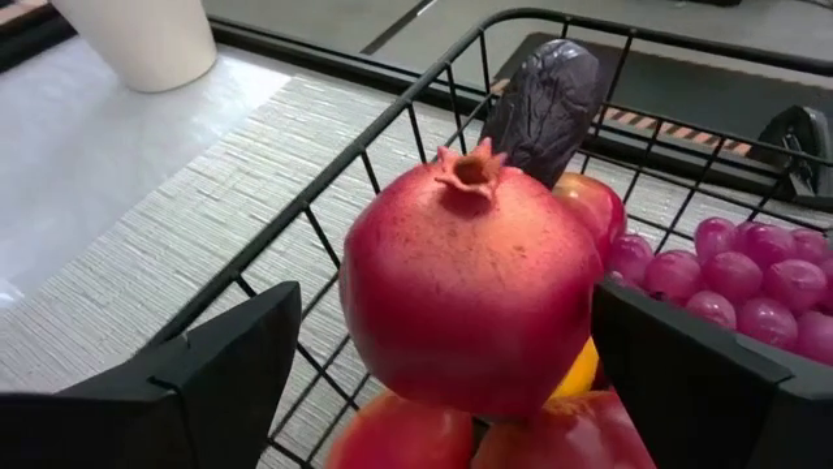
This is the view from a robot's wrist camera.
[request] If the arm adds an item to the left end of the row formed by the dark eggplant at (547,106) and the red pomegranate at (389,325), which one does it go next to, the dark eggplant at (547,106) or the red pomegranate at (389,325)?
[reply] the red pomegranate
[request] In a selfie-style mirrored version of this photo, is the dark eggplant at (547,106) on the left side?
[reply] yes
[request] Suppose we store range-from-camera for the red pomegranate-like fruit at (475,300) and the dark eggplant at (547,106). Which gets the maximum of the two ranges, the red pomegranate-like fruit at (475,300) or the dark eggplant at (547,106)?
[reply] the dark eggplant
